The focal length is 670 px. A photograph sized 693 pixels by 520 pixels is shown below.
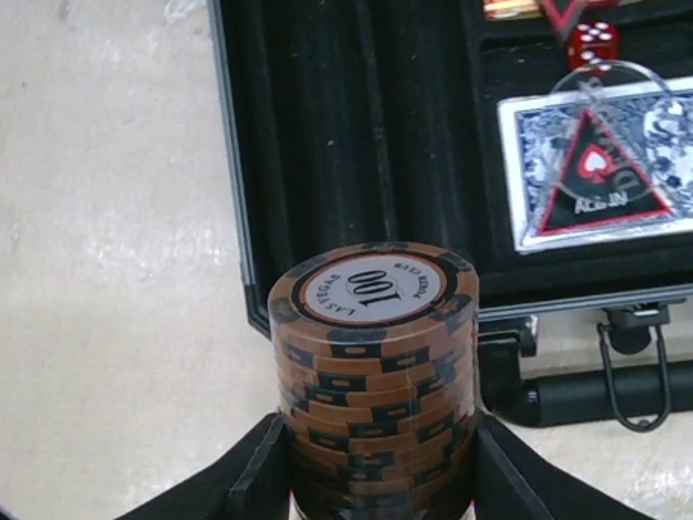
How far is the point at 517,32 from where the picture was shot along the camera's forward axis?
282mm

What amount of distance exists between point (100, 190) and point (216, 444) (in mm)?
139

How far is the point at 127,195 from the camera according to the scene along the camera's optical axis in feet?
1.103

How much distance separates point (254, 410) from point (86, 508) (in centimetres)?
10.3

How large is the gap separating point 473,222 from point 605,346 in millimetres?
79

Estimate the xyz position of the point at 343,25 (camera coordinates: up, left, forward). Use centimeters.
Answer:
(10.6, 0.1, 30.1)

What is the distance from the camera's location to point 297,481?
12.4 centimetres

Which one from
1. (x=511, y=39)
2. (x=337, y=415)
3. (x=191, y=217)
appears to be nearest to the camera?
(x=337, y=415)

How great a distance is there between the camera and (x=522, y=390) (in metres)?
0.290

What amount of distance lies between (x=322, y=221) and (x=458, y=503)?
0.194m

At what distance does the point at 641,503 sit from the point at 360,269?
0.832 feet

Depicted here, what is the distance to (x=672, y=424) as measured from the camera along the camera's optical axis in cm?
30.4

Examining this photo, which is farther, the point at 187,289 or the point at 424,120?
the point at 187,289

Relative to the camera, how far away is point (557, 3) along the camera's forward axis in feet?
0.881

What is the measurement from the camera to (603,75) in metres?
0.273

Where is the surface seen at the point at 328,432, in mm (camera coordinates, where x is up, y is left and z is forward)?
(-30, 3, 117)

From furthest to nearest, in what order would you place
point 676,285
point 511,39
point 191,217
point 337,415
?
point 191,217 → point 511,39 → point 676,285 → point 337,415

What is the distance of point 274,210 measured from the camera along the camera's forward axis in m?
0.294

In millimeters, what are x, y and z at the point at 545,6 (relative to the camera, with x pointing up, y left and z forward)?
(105, -83, 269)

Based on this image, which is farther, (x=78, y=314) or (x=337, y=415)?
(x=78, y=314)

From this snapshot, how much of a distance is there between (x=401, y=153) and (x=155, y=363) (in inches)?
6.32

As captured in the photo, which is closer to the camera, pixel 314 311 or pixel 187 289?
pixel 314 311

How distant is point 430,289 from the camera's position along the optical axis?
122 millimetres
